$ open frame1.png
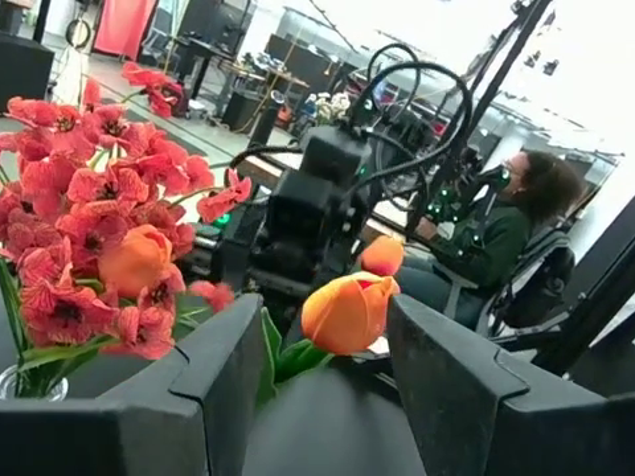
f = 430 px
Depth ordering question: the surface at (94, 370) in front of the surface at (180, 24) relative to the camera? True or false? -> True
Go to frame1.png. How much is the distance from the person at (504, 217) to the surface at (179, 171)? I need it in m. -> 1.97 meters
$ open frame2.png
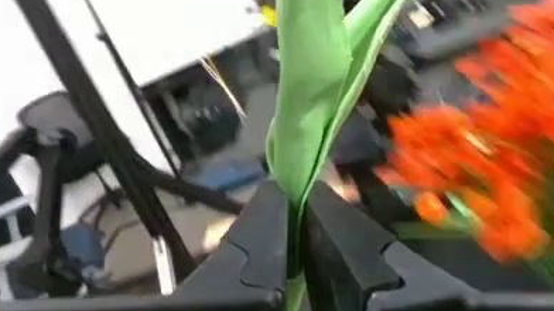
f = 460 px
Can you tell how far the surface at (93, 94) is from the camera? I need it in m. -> 0.70 meters
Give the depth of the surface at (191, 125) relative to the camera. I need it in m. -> 3.79 meters
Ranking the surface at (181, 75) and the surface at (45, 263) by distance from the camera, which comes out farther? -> The surface at (181, 75)
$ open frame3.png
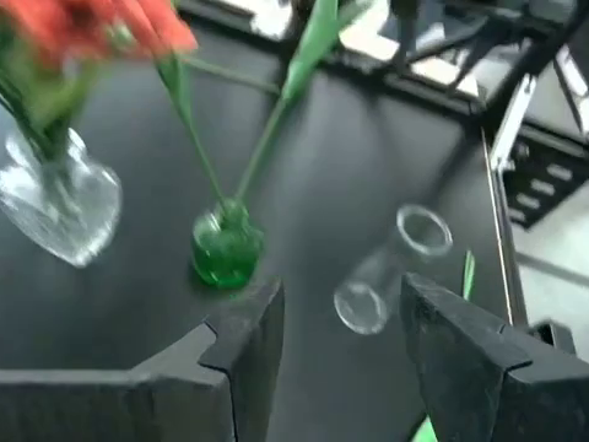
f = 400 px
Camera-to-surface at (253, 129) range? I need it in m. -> 0.55 meters
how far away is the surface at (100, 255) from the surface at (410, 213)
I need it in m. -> 0.30 meters
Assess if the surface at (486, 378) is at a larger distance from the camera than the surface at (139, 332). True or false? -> False
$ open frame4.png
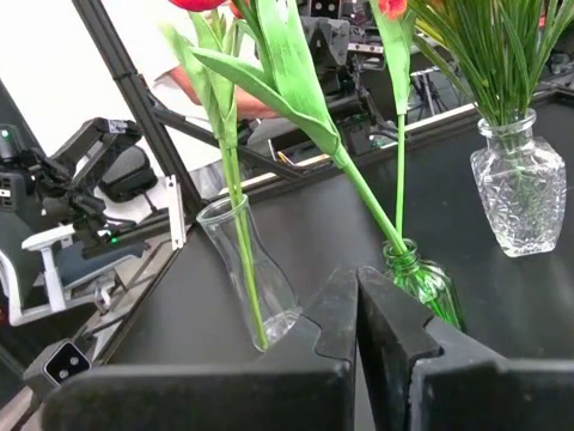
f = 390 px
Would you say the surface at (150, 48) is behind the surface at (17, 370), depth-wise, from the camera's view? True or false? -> False
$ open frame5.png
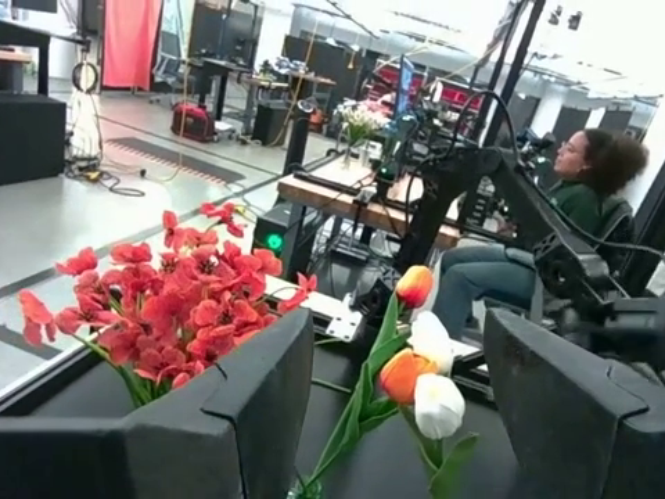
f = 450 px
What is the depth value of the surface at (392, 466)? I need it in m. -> 0.61 meters
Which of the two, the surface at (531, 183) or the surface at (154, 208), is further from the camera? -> The surface at (154, 208)
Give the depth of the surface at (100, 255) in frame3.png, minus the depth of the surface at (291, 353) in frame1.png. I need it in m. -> 0.10 meters
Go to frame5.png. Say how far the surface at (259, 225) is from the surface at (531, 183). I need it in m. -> 2.01 meters
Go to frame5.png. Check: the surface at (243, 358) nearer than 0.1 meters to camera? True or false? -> True
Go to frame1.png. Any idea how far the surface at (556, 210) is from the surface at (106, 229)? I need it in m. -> 2.11 meters
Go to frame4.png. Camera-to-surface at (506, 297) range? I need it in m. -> 0.31 meters
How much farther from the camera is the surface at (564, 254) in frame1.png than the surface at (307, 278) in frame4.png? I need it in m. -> 1.66 meters
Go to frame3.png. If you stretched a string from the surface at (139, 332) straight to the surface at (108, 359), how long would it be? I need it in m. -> 0.03 meters
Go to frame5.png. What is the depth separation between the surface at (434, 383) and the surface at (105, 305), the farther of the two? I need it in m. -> 0.04 meters
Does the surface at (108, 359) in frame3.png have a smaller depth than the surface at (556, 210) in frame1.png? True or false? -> True
